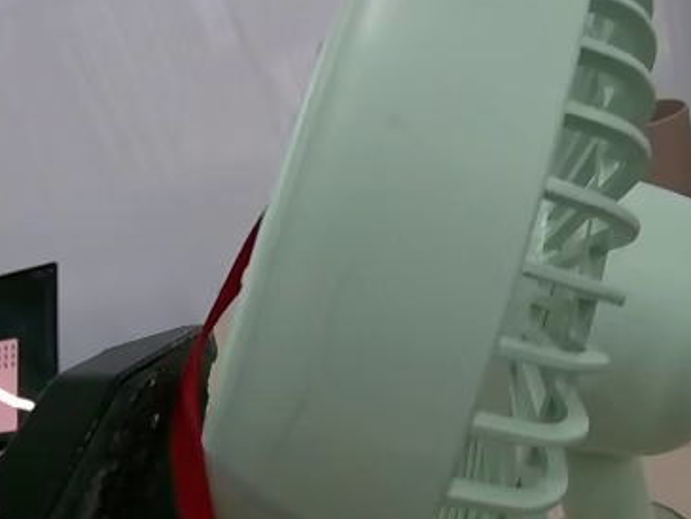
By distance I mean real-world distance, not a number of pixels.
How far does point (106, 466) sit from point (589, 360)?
4.7cm

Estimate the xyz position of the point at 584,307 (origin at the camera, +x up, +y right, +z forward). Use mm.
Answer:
(-5, 25, 75)

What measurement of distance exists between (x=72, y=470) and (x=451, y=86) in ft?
0.155

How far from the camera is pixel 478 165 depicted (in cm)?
6.7

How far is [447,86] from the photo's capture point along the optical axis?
0.225 ft

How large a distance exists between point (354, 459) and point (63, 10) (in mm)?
950

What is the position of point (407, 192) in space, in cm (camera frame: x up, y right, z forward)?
(0.6, 0.6, 6.6)

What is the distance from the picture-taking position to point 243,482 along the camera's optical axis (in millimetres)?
67

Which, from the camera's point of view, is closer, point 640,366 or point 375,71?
point 375,71

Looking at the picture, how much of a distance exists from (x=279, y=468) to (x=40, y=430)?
0.073ft

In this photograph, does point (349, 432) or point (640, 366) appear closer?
point (349, 432)

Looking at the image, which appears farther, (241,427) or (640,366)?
(640,366)

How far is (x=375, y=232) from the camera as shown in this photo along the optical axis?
66 millimetres

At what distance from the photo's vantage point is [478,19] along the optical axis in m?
0.071

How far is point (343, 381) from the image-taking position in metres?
0.065

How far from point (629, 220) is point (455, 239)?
0.026m

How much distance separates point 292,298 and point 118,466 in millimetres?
24

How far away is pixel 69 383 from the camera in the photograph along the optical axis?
7.7cm

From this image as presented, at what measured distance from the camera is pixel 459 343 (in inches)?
2.57

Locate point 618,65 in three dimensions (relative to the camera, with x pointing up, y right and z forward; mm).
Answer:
(23, 32, 84)

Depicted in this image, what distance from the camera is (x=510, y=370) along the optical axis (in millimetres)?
70
